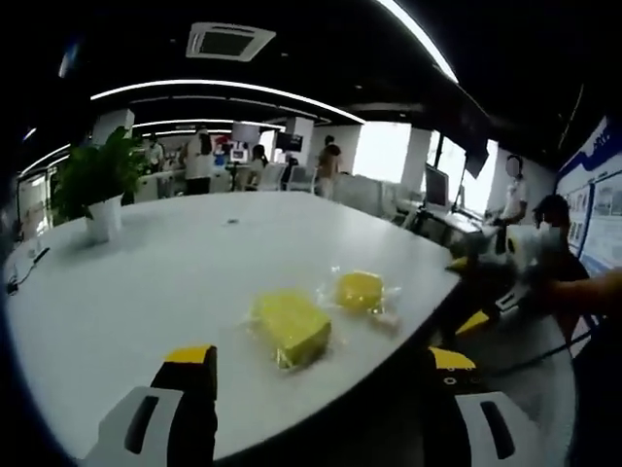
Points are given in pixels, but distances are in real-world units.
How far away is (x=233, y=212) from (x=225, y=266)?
411 millimetres

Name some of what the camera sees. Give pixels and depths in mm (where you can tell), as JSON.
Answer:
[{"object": "potted plant", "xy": [92, 180]}, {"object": "white table", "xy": [146, 282], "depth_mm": 274}, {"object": "squarer block", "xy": [290, 326], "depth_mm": 222}, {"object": "rounder block", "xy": [360, 289], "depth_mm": 321}]

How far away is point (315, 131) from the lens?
19.548ft

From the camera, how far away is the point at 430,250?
68.7 centimetres

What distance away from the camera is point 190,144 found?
1962 millimetres

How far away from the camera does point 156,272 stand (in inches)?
12.08

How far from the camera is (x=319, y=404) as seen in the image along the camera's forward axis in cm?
17.3

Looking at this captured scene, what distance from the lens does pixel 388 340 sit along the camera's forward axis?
27.3 cm

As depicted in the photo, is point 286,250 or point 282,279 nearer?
point 282,279

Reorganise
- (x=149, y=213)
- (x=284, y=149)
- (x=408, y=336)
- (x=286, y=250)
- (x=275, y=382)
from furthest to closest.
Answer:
(x=284, y=149), (x=149, y=213), (x=286, y=250), (x=408, y=336), (x=275, y=382)

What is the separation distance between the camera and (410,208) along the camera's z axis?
2185mm

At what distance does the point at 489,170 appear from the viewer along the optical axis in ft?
9.72

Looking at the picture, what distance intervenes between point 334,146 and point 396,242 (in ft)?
10.81

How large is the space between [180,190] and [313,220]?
9.041 feet

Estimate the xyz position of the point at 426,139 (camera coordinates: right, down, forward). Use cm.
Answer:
(249.5, -273.0, 389.2)

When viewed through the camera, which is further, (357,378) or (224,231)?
(224,231)

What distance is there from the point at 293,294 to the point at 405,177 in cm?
503.2

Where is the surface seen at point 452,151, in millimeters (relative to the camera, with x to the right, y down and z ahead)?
(2933, -2303, 3500)
